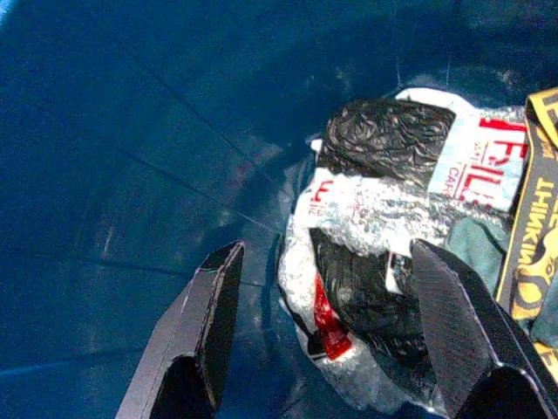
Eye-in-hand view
What is the direct line distance between the spot at 438,91 and the yellow printed strap at pixel 533,230? In mm, please.
132

The yellow printed strap at pixel 533,230 is how far from the camera? In mm, please.
205

By how much does the camera's distance to the spot at 377,117 exceed its distance to the spot at 305,25? In mm, please.
61

Can you tell how far the spot at 460,238 is from the camera? In mm, please.
222

Where along the depth axis is the spot at 438,91, counting from the camera? In mm, please.
281

